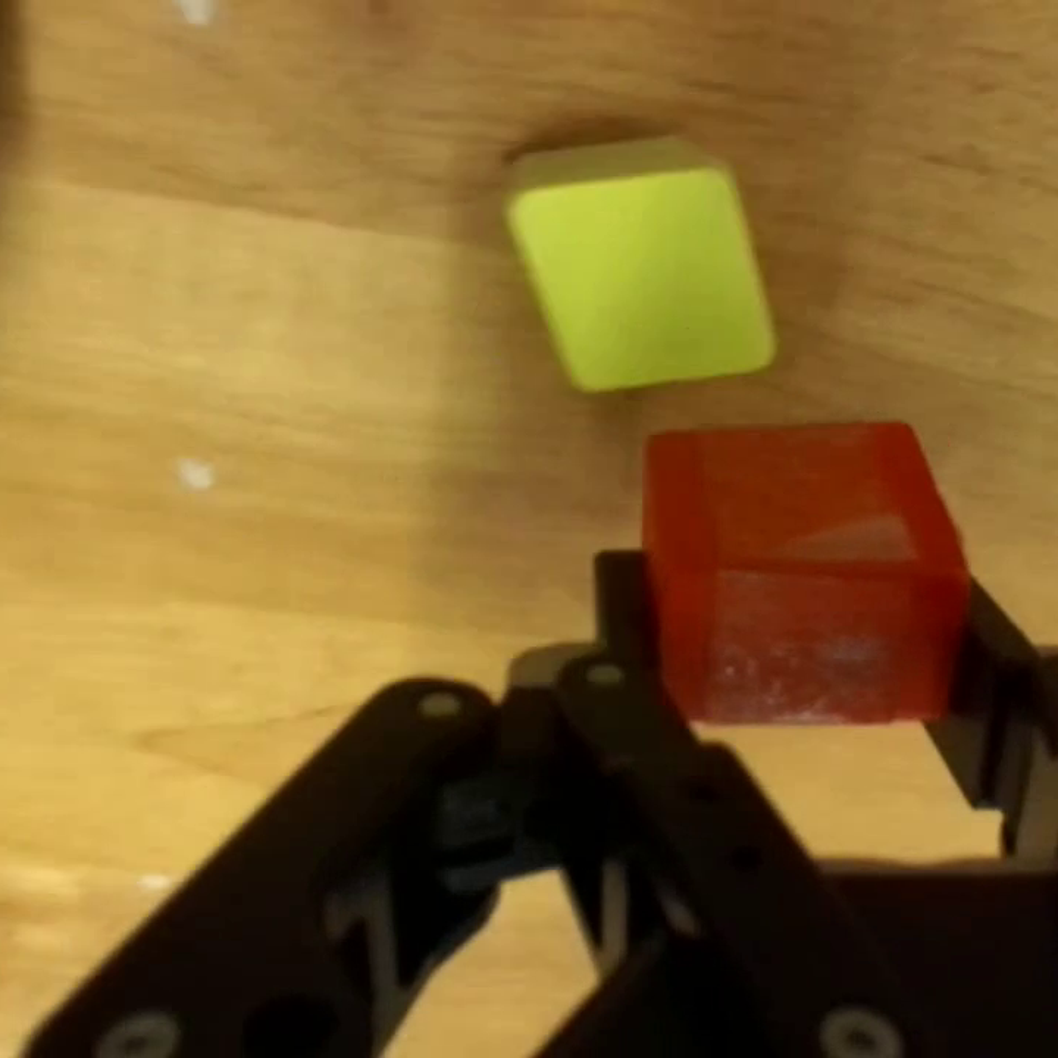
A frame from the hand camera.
If the small yellow block at pixel (631,232) were nudged slightly to the right in the image, would the gap between it and the red block at pixel (807,567) in the photo shrink?
[A] yes
[B] no
A
Suppose the small yellow block at pixel (631,232) is rotated so it points at the red block at pixel (807,567). Does it then point right or left in the camera's view?
[A] left
[B] right
B
